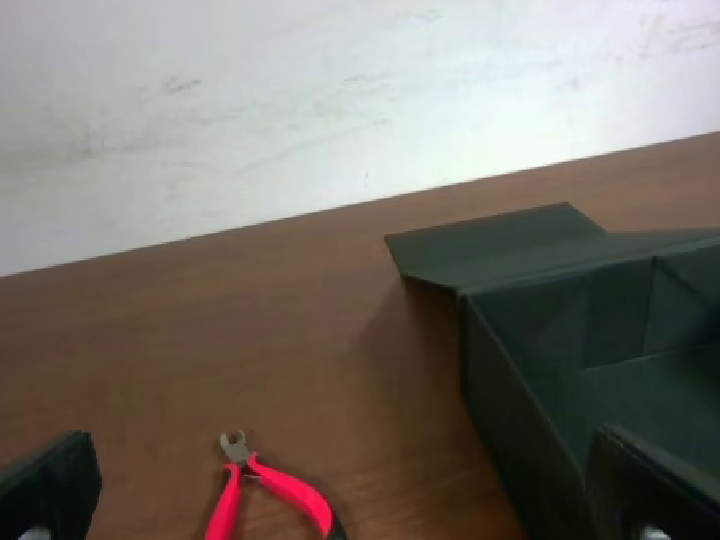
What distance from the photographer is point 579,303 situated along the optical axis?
1.035 feet

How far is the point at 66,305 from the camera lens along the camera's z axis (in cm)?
50.6

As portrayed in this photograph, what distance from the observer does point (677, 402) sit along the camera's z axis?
311 millimetres

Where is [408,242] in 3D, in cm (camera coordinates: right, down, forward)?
(4.9, -2.8, 53.1)

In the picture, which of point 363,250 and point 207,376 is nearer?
point 207,376

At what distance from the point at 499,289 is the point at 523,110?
402mm

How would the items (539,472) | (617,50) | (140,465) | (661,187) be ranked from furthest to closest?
(617,50) → (661,187) → (140,465) → (539,472)

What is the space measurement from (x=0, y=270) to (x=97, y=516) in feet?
1.36

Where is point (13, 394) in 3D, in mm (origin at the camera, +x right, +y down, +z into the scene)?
(-273, 98, 396)

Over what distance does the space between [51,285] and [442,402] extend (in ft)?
1.46

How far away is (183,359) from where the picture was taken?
40.8 cm

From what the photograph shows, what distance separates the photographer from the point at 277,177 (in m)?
0.60

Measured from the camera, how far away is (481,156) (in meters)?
0.65

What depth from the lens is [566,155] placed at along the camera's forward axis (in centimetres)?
66.9

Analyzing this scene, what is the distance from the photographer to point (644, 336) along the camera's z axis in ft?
1.10

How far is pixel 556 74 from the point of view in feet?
2.02

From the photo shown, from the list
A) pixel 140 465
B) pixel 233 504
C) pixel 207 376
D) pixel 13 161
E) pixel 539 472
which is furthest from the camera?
pixel 13 161

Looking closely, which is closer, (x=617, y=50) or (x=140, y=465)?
(x=140, y=465)

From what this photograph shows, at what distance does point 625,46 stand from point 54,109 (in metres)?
0.64

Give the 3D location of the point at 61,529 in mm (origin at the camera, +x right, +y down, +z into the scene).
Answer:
(-49, 42, 82)

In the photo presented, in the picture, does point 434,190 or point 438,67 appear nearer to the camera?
point 438,67

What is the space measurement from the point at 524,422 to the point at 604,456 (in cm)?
15.1

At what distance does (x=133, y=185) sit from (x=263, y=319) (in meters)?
0.25
